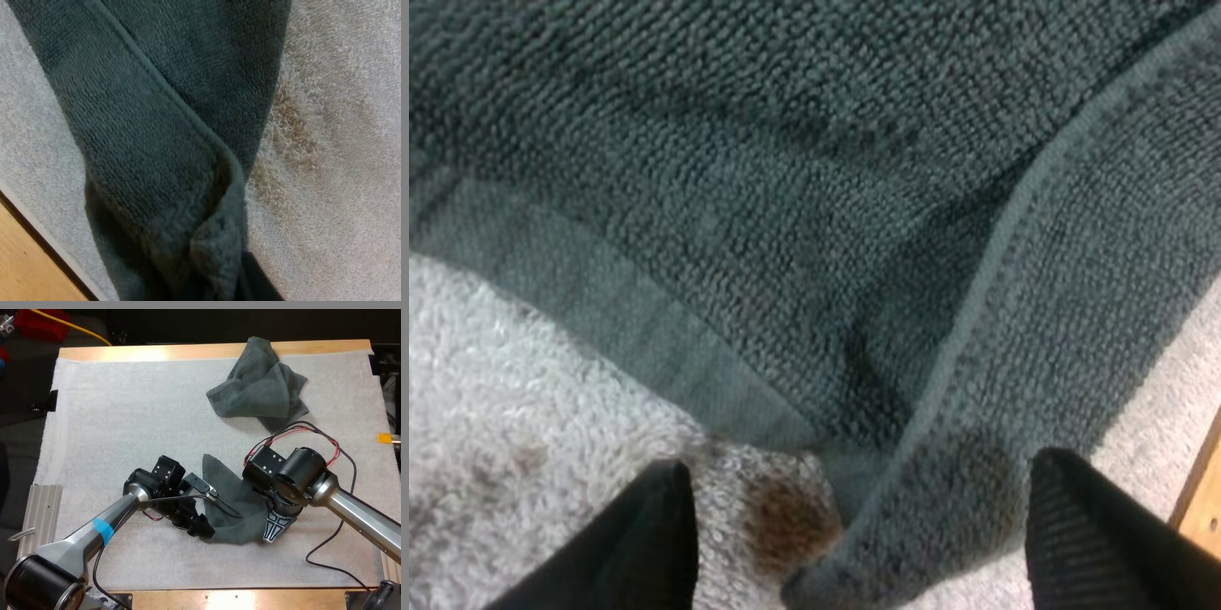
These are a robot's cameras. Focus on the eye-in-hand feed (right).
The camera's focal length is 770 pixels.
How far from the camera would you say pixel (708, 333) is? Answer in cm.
Around 12.9 centimeters.
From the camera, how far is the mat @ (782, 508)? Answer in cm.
15.0 centimeters.
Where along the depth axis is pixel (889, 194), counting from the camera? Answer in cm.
14.6 centimeters.
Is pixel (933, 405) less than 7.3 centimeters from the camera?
No.
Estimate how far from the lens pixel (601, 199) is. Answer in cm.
Pixel (601, 199) sits about 12.0 centimeters away.
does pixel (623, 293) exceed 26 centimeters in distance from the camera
No.
